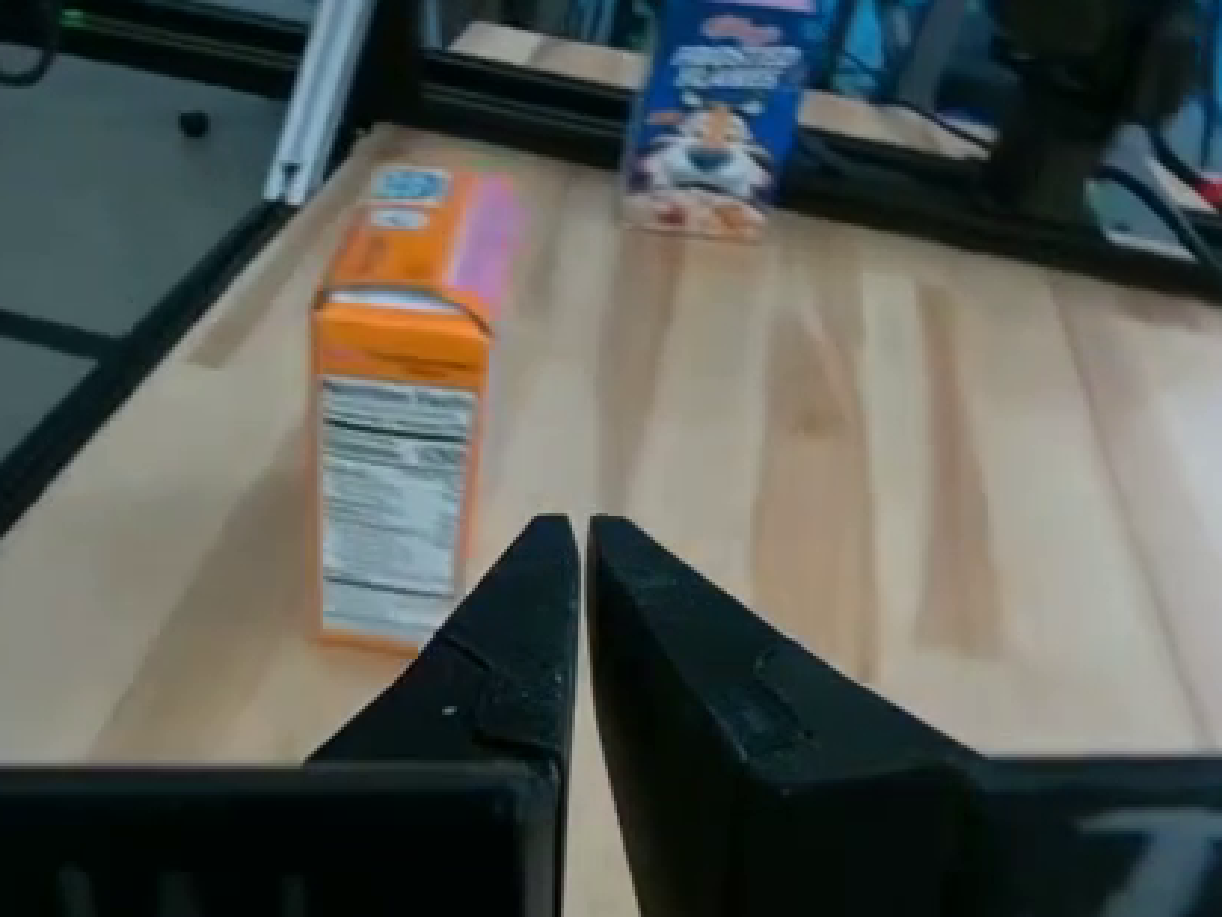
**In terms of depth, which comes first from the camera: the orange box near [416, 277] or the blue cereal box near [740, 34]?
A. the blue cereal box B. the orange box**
B

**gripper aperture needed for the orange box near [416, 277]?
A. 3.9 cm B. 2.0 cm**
A

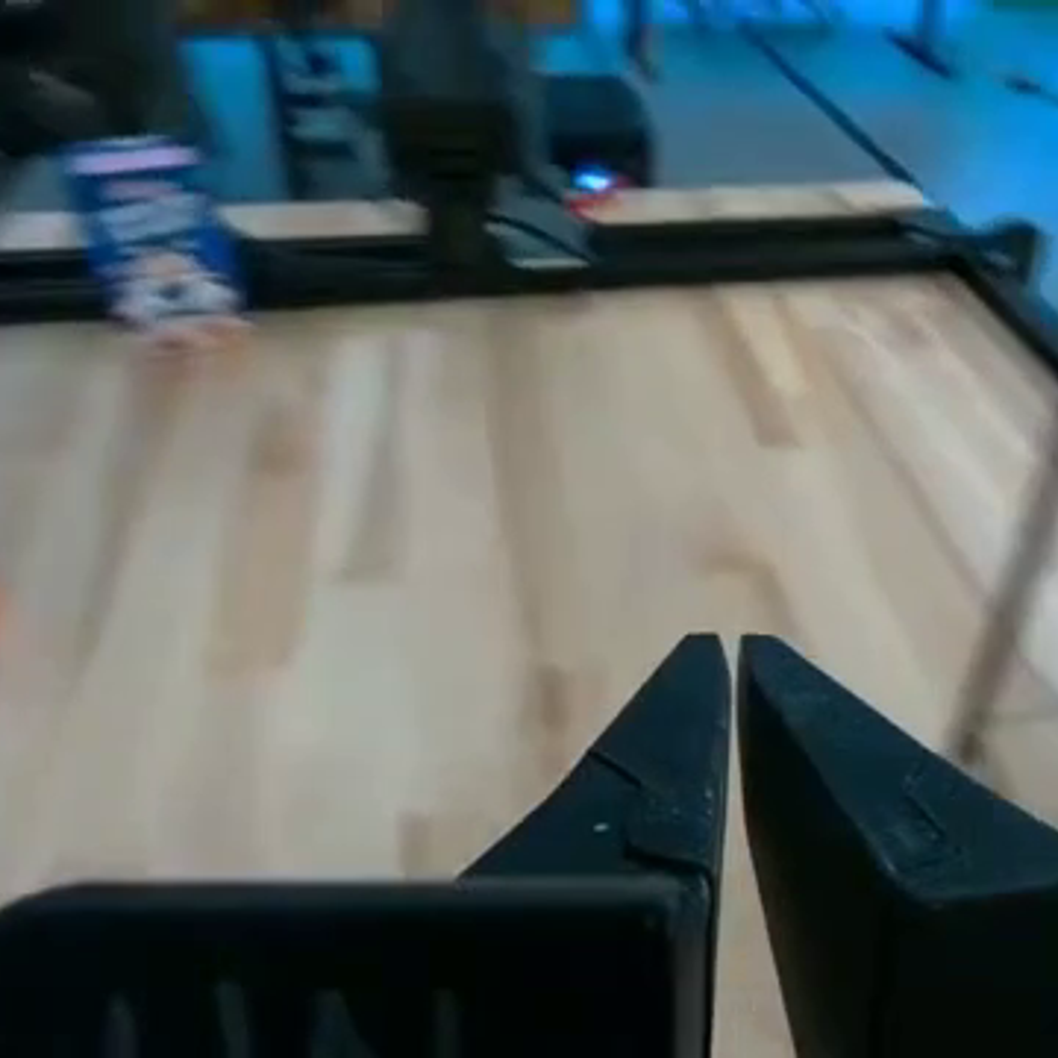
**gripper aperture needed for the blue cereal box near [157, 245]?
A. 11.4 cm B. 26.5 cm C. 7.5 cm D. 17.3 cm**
C

